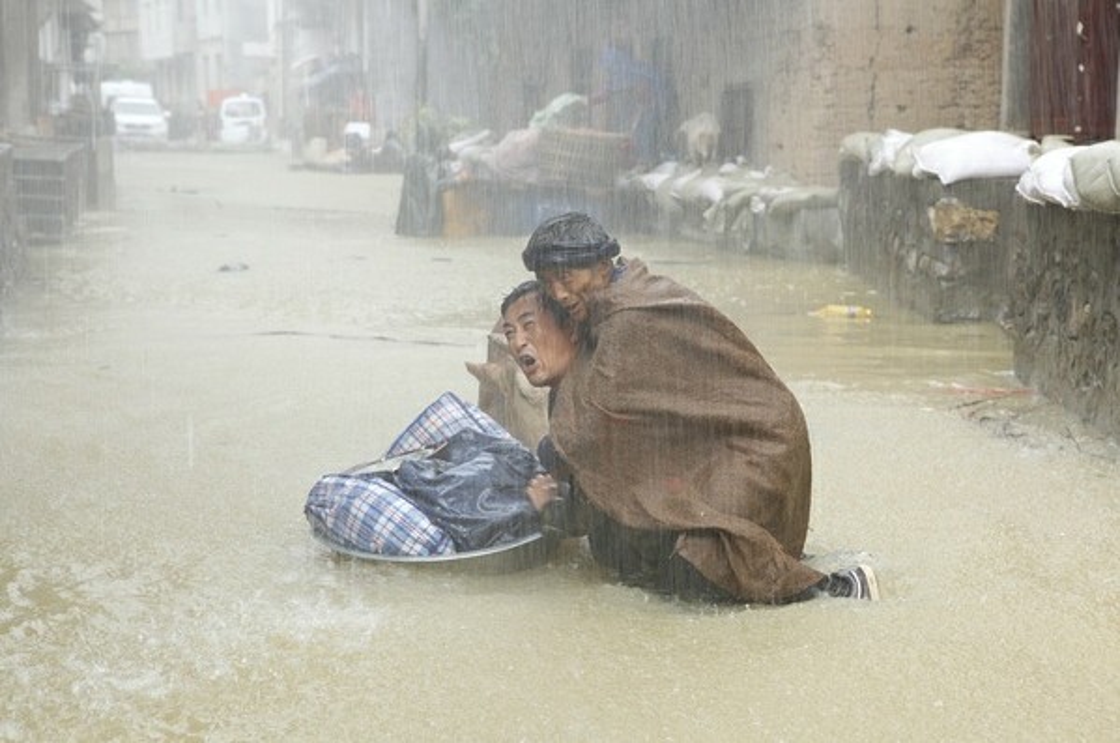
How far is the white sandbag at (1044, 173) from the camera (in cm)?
670.3
